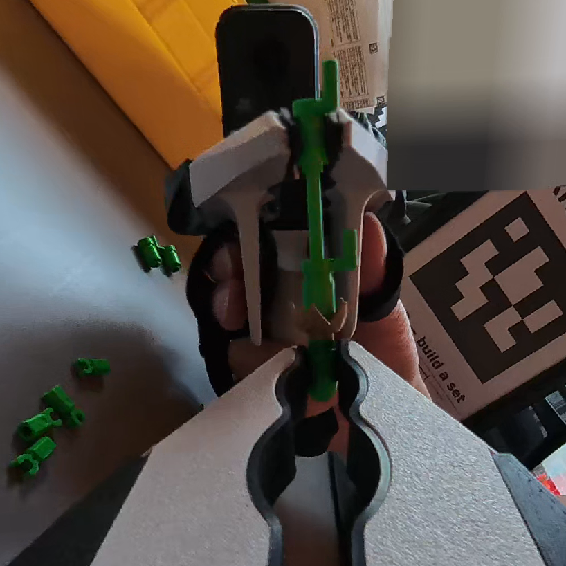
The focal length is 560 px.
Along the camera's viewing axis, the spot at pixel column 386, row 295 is 26.5 centimetres out.
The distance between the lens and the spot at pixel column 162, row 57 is 40.2 centimetres.
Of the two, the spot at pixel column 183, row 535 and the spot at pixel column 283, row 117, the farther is the spot at pixel column 283, row 117.
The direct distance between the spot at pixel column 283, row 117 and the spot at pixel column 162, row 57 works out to 29.5 centimetres.
